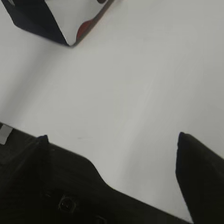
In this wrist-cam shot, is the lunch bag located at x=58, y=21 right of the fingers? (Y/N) N.
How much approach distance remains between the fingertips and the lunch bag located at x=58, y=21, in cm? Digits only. 30.4
